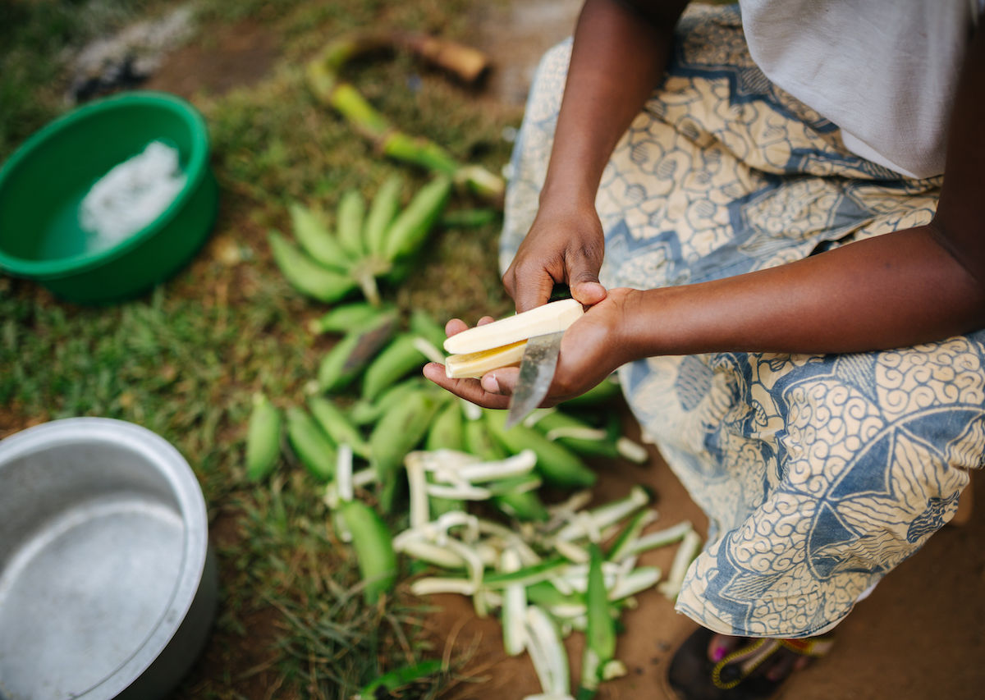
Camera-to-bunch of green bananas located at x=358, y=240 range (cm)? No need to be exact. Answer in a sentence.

Measured from the camera, the bunch of green bananas located at x=358, y=240 is 101 cm away.

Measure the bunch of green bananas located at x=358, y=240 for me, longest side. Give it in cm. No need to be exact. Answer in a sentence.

Measured along its longest side, the bunch of green bananas located at x=358, y=240 is about 26 cm.

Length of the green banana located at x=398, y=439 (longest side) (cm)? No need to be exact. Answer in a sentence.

In the real world, the longest dimension of the green banana located at x=398, y=439 is about 14 cm.

